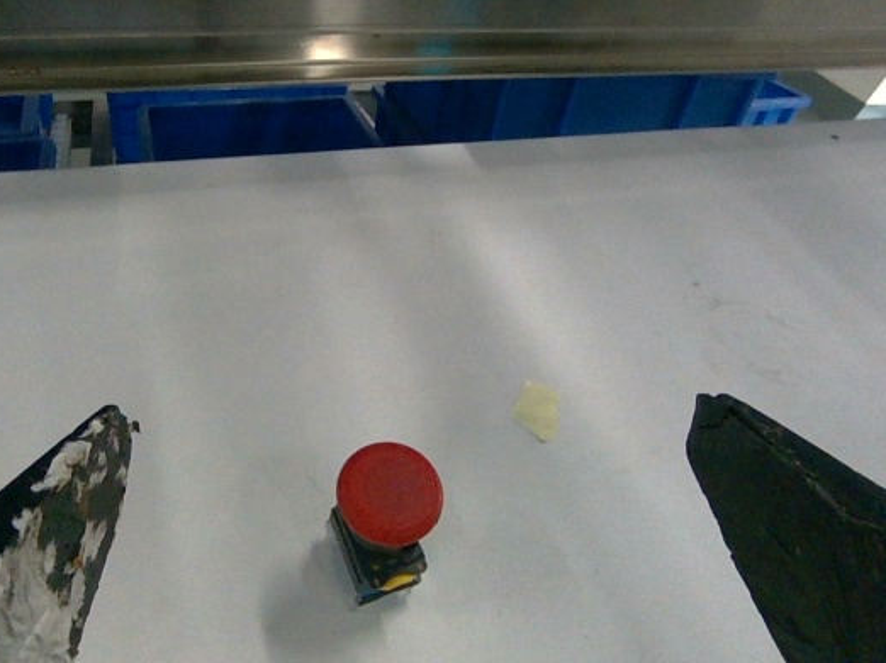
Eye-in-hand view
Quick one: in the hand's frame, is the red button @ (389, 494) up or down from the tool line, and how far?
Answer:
11.9 cm down
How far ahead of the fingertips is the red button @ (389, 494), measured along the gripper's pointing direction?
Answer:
9.3 cm
